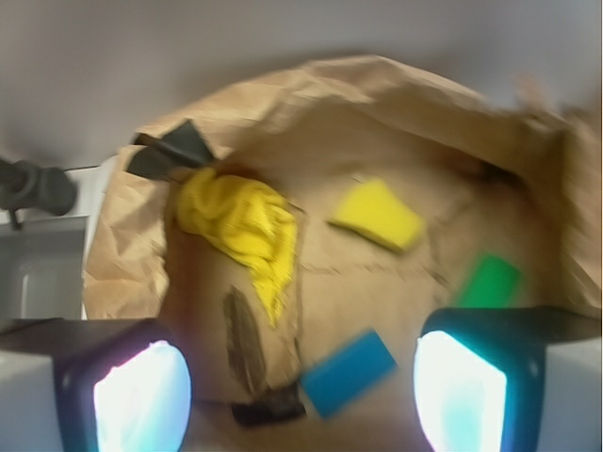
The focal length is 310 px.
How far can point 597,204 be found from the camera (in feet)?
0.405

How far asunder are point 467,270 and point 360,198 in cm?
9.6

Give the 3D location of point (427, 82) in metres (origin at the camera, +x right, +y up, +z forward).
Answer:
(0.071, 0.075, 0.153)

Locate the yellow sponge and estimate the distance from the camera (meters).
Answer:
(380, 215), 0.217 meters

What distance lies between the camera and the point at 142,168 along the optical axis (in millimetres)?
134

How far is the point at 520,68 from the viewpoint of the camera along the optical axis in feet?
0.618

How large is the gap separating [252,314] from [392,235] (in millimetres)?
113

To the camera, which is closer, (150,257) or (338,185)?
(150,257)

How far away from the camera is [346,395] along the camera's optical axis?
207mm

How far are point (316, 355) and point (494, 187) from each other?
7.12 inches

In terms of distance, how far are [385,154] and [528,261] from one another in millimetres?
128

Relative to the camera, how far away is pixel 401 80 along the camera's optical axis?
6.22 inches

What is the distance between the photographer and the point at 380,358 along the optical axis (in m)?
0.208

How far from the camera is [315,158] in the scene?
23.7 centimetres

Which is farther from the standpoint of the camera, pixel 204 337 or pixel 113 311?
pixel 204 337

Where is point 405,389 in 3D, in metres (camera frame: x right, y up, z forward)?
(0.082, -0.110, 0.209)

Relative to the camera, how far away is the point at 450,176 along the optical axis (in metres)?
0.236
